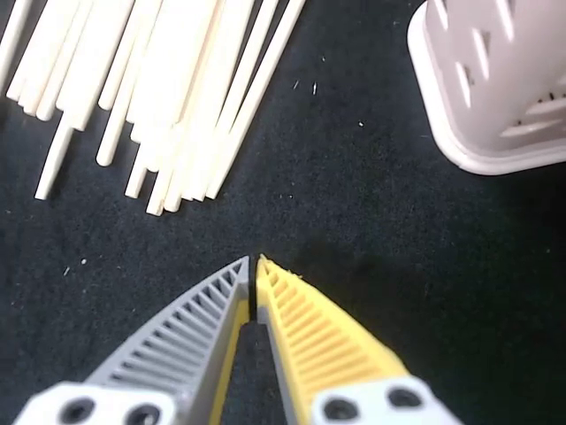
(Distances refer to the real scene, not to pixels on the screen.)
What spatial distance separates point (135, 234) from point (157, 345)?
7.4 centimetres

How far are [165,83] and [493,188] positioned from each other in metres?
0.129

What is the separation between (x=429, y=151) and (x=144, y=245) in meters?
0.112

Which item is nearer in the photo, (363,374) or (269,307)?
(363,374)

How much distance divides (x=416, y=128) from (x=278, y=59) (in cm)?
6.0

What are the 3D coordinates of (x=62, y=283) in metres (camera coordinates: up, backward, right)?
(-0.030, -0.159, -0.083)

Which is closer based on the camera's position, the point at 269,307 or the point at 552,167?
the point at 269,307

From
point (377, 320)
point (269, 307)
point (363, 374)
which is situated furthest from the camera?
point (377, 320)

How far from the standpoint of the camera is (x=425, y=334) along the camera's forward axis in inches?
5.29

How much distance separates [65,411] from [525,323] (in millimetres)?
132

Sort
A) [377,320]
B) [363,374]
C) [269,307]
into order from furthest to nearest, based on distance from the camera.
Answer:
[377,320] > [269,307] > [363,374]

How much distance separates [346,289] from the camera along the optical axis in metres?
0.141

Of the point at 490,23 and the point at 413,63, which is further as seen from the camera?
the point at 413,63

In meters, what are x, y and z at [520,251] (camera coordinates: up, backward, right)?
(-0.014, -0.134, 0.082)

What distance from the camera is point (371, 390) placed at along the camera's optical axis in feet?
0.248

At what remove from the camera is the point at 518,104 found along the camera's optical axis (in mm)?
98

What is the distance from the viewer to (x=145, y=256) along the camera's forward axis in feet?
0.509

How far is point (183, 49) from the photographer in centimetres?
16.4

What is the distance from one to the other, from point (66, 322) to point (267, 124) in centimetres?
10.9

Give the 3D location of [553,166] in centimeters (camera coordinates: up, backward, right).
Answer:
(1.4, -13.8, 9.6)

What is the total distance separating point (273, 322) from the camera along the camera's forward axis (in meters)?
0.105

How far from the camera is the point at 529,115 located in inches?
3.98

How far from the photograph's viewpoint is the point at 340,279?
14.2cm
